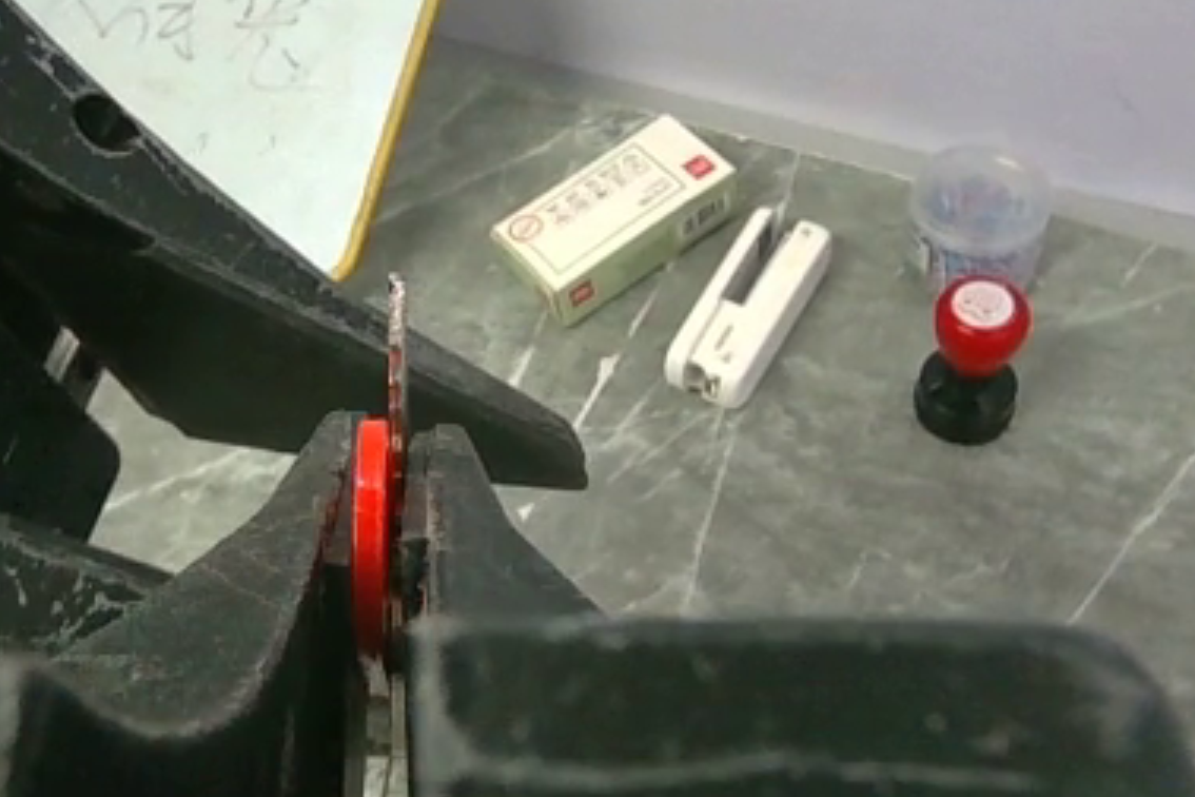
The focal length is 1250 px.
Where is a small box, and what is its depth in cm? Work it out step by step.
Position in the image: (621, 219)
Opposite edges: (528, 278), (715, 154)
Size in the image = √((715 − 528)² + (278 − 154)²) = 224 px
Physical size ≈ 11.3 cm
Distance from the camera = focal length × physical size / size in the image = 1250 × 11.3 / 224 = 63.1 cm
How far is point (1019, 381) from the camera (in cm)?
54.9
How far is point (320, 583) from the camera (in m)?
0.092
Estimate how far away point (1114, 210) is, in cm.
59.6
